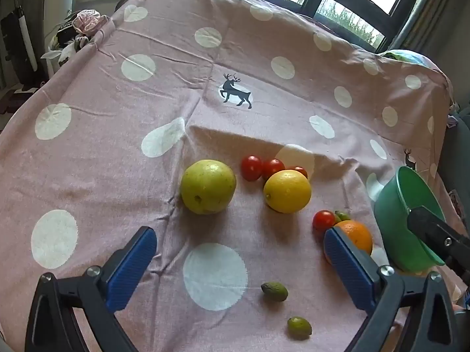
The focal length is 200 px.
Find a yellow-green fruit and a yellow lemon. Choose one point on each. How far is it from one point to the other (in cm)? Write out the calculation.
Yellow-green fruit: pixel (208, 183), depth ≈ 17.3 cm
Yellow lemon: pixel (287, 191), depth ≈ 20.9 cm
Gap across the image ≈ 7.7 cm
Depth gap = 20.9 - 17.3 = 3.6 cm
Total distance = √(gap across the image² + depth gap²) = √(7.7² + 3.6²) = 8.5 cm
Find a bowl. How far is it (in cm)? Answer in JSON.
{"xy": [407, 191], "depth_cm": 30.3}
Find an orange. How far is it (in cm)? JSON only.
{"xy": [356, 231], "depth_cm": 19.0}
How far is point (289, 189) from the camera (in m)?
0.209
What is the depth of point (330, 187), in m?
0.282
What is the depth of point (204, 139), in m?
0.243
